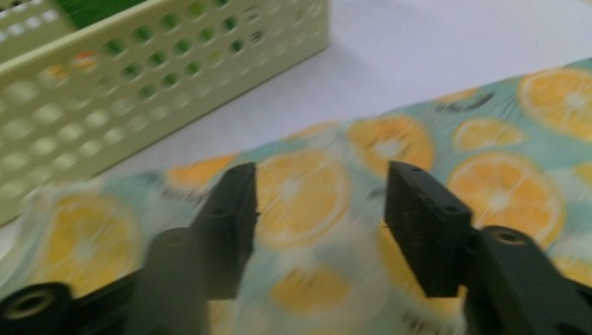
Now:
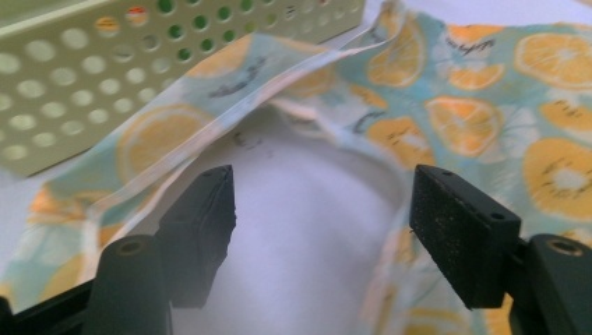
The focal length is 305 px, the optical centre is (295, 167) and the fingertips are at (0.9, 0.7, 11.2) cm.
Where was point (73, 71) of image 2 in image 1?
[28, 122]
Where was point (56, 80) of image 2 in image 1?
[12, 132]
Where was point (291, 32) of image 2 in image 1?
[264, 56]
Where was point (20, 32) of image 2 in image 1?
out of view
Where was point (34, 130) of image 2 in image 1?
out of view
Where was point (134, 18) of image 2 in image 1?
[82, 65]
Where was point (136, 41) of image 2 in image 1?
[89, 85]
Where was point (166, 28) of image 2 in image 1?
[120, 70]
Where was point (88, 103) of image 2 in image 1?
[51, 151]
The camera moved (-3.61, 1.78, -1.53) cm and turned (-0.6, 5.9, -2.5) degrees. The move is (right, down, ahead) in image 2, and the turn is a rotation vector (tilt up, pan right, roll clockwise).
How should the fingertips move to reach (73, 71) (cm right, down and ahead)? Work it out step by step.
In image 1: (28, 122)
Lens distortion: small
Corrected for the turn = (28, 122) rotated by (0.6, -5.9, 2.5) degrees = (-31, 100)
Disparity in x = -31 - 73 = -104 px
Pixels from centre = -31 - 295 = -326 px
Depth = (focal length · move right - pixels from centre · move ahead) / disparity = (305 · (-3.61) - (-326) · (-1.53)) / (-104) = (-1101.05 - 498.78) / (-104) = -1599.83 / (-104) = 15.4 cm
Right of the camera ≈ -11.4 cm
Down from the camera ≈ -4.9 cm
Offset = (right, down, depth) - fingertips = (-11.4, -4.9, 15.4) - (0.9, 0.7, 11.2) = (-12.3, -5.6, 4.2) cm
Between the fingers? no
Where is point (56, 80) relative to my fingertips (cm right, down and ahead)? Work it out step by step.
In image 1: (12, 132)
Lens distortion: small
Corrected for the turn = (12, 132) rotated by (0.6, -5.9, 2.5) degrees = (-51, 110)
Disparity in x = -51 - 56 = -107 px
Pixels from centre = -51 - 295 = -346 px
Depth = (focal length · move right - pixels from centre · move ahead) / disparity = (305 · (-3.61) - (-346) · (-1.53)) / (-107) = (-1101.05 - 529.38) / (-107) = -1630.43 / (-107) = 15.2 cm
Right of the camera ≈ -12.1 cm
Down from the camera ≈ -4.4 cm
Offset = (right, down, depth) - fingertips = (-12.1, -4.4, 15.2) - (0.9, 0.7, 11.2) = (-13.0, -5.1, 4.0) cm
Between the fingers? no
